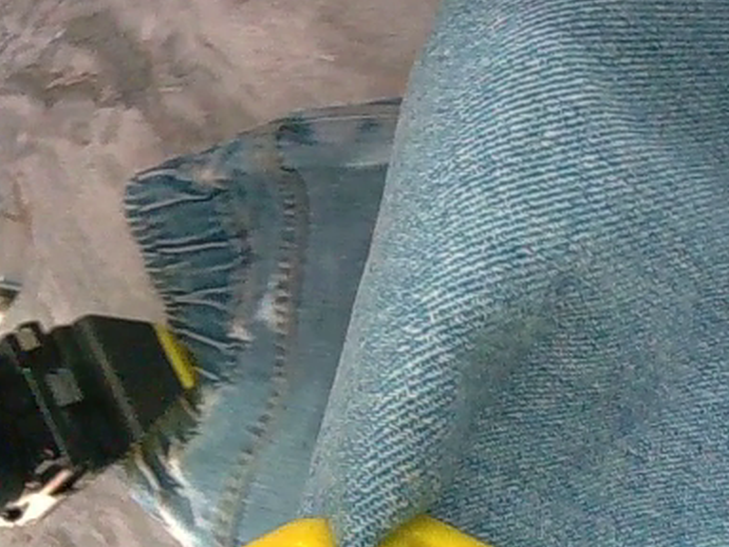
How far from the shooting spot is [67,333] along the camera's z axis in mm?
305

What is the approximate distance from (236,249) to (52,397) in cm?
10.0

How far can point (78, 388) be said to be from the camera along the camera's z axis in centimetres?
29.1

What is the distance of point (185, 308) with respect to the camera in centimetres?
34.5

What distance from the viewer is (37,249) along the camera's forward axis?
1.469 ft

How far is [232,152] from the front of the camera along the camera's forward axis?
0.303 meters

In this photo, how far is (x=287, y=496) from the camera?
30.1cm

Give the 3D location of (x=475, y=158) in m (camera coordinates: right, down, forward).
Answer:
(0.015, -0.015, 0.099)

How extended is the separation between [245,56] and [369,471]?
13.40 inches

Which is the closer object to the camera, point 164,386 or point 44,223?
point 164,386

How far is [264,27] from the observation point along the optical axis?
15.26 inches

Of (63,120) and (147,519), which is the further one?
(63,120)

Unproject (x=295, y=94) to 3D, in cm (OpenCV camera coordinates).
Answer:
(-3.5, -9.1, 37.6)

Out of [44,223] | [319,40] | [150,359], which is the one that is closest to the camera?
[150,359]

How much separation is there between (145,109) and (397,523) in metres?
0.378

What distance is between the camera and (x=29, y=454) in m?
0.281

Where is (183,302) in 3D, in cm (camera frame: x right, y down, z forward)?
(-8.5, 1.4, 34.5)

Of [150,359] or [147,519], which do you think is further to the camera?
[147,519]

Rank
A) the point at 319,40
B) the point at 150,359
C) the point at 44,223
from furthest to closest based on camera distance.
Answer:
1. the point at 44,223
2. the point at 319,40
3. the point at 150,359

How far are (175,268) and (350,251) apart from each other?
8.5cm

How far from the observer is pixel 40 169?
452 millimetres

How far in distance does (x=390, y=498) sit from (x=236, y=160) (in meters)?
0.237
